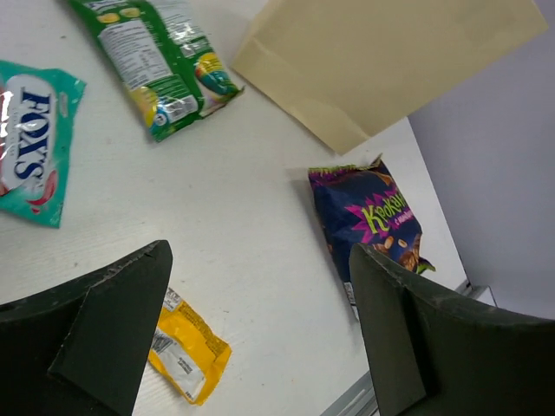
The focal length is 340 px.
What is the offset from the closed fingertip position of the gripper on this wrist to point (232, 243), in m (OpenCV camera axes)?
(-0.037, 0.018, 0.227)

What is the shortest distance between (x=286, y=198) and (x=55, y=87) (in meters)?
0.27

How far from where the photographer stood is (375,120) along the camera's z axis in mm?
458

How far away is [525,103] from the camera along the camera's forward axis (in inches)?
24.38

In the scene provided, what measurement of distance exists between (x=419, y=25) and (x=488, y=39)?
0.07 meters

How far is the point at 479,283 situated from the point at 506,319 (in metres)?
0.81

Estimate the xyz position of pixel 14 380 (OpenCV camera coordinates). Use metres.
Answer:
(-0.048, 0.032, 0.063)

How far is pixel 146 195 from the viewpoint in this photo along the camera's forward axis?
0.33 m

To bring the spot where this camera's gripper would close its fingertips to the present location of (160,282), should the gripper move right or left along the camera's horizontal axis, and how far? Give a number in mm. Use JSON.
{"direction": "left", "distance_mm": 40}

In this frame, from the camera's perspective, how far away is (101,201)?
30.4cm

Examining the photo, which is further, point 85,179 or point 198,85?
point 198,85

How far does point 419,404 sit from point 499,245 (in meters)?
0.76

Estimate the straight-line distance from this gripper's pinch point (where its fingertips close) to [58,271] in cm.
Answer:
20.6

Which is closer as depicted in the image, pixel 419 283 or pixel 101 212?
pixel 419 283

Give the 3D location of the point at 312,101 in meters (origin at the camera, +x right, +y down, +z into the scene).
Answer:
(0.056, -0.146, 0.455)

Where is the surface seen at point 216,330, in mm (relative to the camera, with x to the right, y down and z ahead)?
(-54, 119, 339)

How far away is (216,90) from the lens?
0.38 m

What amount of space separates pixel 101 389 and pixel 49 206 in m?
0.22

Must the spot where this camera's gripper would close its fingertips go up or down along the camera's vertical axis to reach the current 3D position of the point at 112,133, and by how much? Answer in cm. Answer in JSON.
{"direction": "up", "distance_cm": 9.1}

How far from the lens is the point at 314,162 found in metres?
0.49

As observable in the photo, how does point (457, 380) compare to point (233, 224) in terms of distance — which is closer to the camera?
point (457, 380)

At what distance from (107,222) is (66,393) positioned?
24.8cm

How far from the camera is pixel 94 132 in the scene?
0.32 metres

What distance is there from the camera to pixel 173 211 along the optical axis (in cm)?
34.4

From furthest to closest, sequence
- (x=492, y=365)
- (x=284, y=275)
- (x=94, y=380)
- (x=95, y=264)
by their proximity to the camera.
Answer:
1. (x=284, y=275)
2. (x=95, y=264)
3. (x=94, y=380)
4. (x=492, y=365)

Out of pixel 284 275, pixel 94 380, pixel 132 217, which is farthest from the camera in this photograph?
pixel 284 275

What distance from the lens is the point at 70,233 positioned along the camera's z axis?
0.926ft
